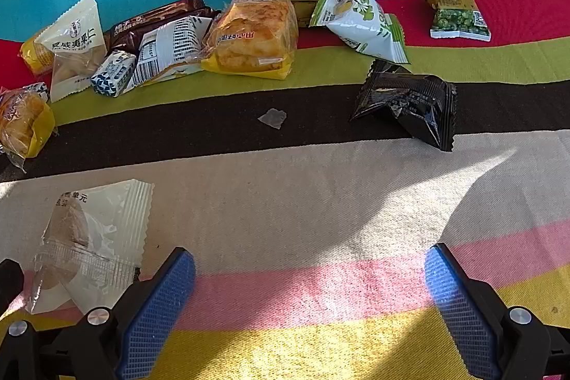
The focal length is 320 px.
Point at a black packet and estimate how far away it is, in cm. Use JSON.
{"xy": [419, 101], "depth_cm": 14.1}
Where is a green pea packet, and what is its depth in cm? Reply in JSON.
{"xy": [457, 17], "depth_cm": 20.4}
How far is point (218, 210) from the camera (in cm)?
13.2
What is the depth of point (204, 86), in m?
0.18
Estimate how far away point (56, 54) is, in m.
0.17
